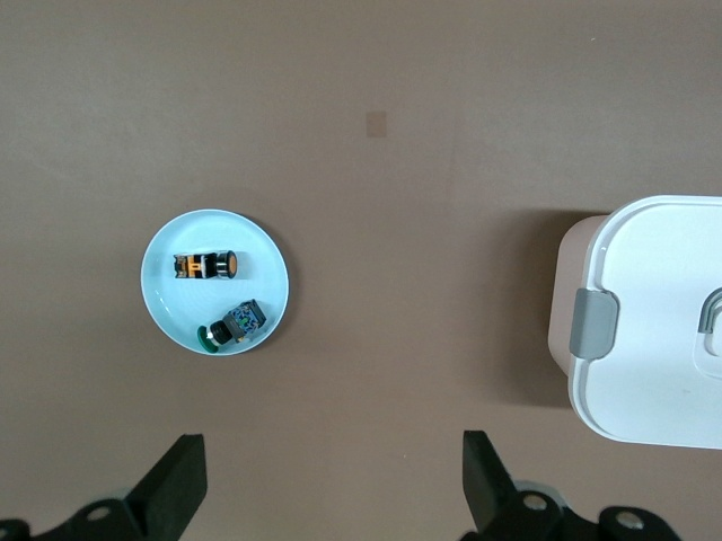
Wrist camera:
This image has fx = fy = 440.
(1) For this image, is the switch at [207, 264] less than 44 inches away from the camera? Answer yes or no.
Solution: yes
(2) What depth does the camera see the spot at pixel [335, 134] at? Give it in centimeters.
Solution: Estimated at 52.4 centimeters.
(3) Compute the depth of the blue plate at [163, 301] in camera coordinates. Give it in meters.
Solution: Maybe 0.562 meters.
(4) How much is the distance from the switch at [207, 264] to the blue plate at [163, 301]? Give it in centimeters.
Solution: They're about 9.8 centimeters apart.
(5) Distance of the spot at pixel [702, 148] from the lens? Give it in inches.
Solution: 20.1 inches.
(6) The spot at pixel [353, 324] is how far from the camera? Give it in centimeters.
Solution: It's roughly 56.4 centimeters from the lens.
